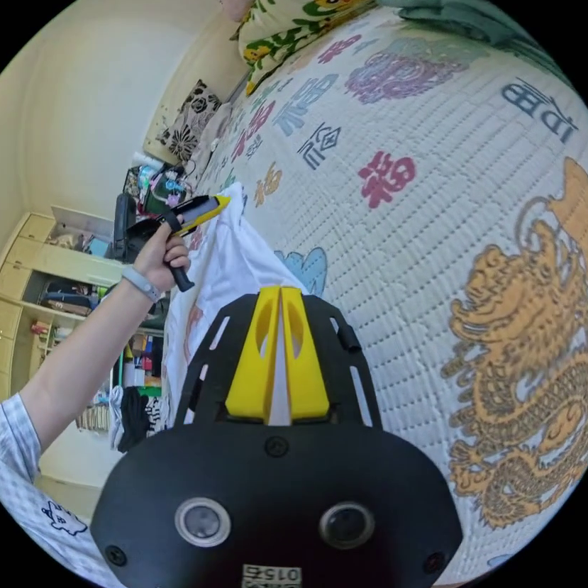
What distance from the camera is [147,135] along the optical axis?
4.469 feet

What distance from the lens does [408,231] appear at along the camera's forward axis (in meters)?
0.13

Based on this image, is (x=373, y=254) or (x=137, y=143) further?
(x=137, y=143)

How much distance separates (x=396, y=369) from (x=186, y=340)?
1.808ft

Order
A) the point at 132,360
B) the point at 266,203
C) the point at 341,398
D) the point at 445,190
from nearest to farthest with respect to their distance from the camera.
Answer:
the point at 341,398, the point at 445,190, the point at 266,203, the point at 132,360

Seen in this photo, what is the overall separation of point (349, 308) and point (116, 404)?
3.018 feet

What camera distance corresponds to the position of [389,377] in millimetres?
122

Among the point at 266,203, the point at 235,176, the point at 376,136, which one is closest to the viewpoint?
the point at 376,136

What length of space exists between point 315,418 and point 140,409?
89.8 centimetres

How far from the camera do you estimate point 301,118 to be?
10.86 inches

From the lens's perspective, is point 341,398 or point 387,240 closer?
point 341,398

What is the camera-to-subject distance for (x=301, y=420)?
5.8 centimetres

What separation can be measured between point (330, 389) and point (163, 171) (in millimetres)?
2501

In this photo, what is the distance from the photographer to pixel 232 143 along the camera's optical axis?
664 mm

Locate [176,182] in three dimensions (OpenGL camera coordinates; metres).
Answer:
(-1.168, 1.132, -1.616)

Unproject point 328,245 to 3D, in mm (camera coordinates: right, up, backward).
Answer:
(34, 46, -187)

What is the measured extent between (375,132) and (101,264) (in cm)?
331.7

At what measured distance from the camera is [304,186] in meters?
0.23

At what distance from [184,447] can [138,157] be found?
2.71m

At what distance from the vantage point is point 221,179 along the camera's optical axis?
583 millimetres

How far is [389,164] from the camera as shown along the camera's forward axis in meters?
0.14

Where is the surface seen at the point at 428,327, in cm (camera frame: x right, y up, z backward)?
(8.5, -2.1, -11.0)

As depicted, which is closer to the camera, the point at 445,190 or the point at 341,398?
the point at 341,398
